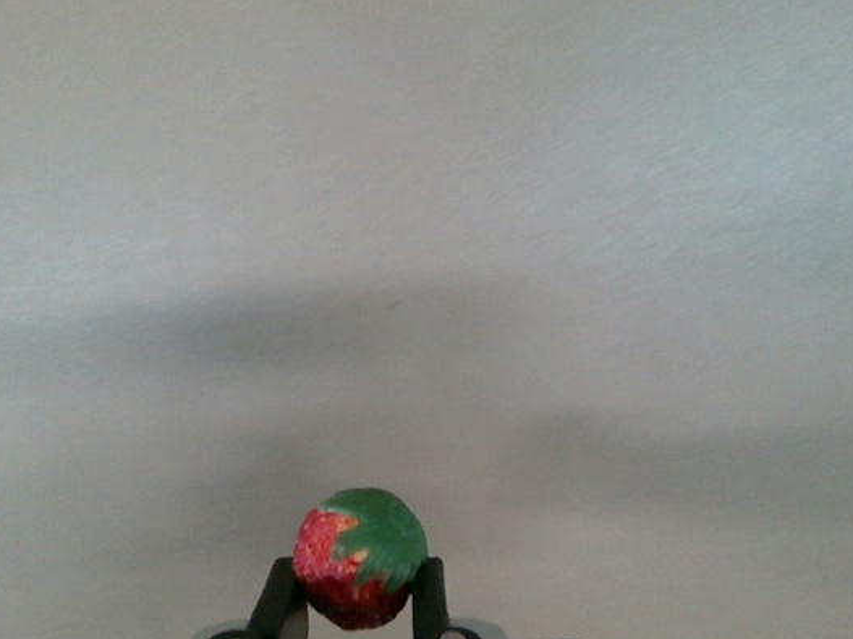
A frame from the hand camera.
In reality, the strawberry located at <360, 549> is 2.8 cm wide.
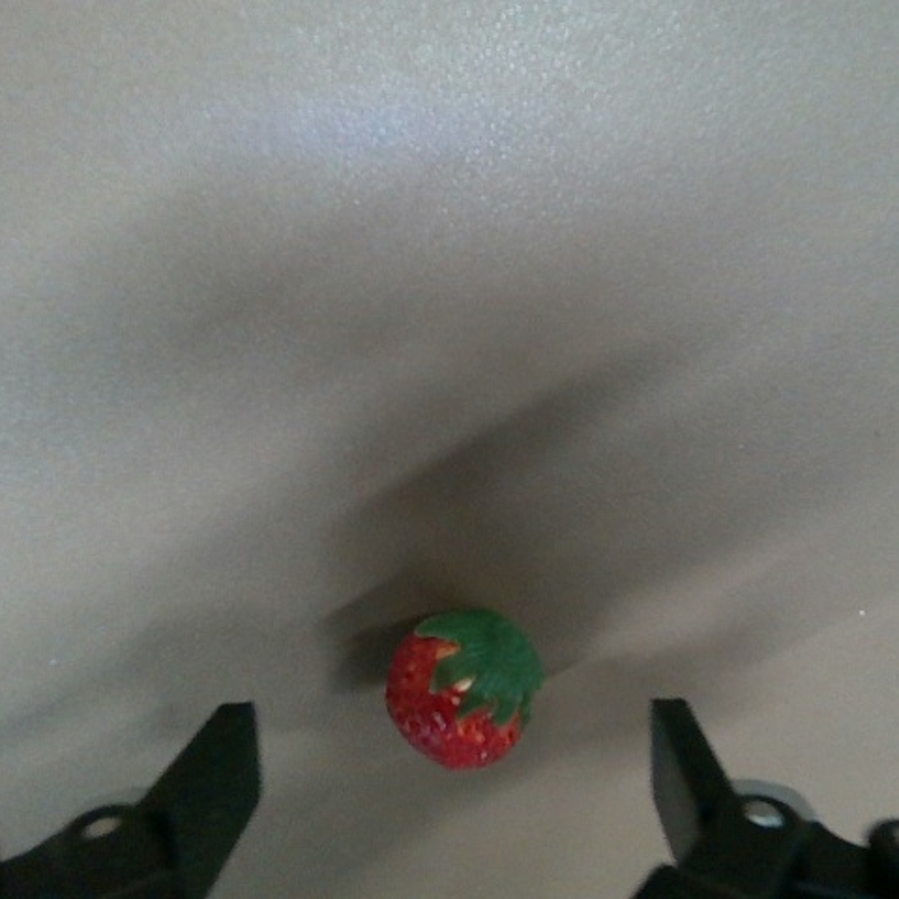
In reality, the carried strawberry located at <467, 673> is 3.2 cm wide.
